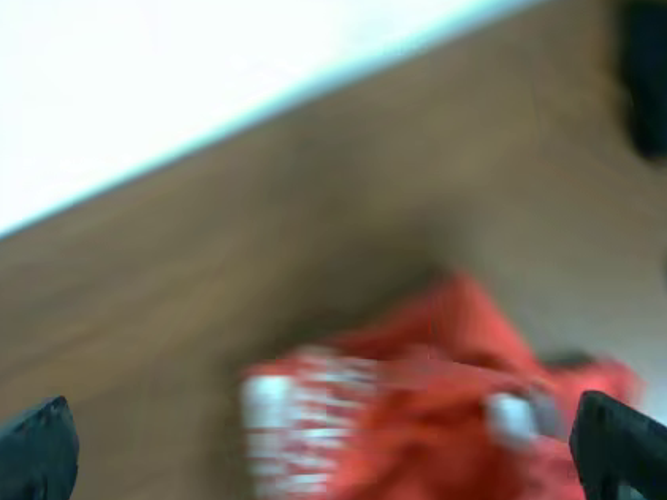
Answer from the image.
Can you tell if the spot at (x=548, y=249) is more than 80 centimeters away from the camera?
no
Could you check which is nearer to the camera, the spot at (x=661, y=152) or the spot at (x=373, y=277)?
the spot at (x=373, y=277)
is the spot at (x=409, y=10) behind the spot at (x=278, y=380) depth-wise
yes
how far away is the spot at (x=240, y=34) from the camera in this shot
35.4 centimeters
How much distance separates the camera from the spot at (x=550, y=331)?
43.6 centimeters
What's the spatial distance between the spot at (x=278, y=380) and the spot at (x=550, y=331)?
23.3 centimeters
